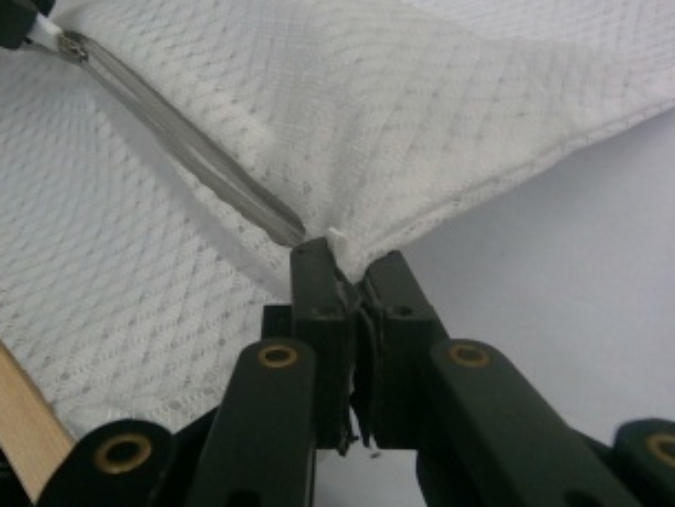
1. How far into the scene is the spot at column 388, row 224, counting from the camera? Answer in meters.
0.106 m
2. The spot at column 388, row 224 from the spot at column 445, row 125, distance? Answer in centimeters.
4.5 cm
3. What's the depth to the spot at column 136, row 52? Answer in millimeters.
173 mm
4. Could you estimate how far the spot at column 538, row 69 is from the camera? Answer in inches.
6.6 in
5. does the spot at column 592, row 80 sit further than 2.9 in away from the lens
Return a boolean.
True
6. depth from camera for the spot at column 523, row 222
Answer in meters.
0.177 m
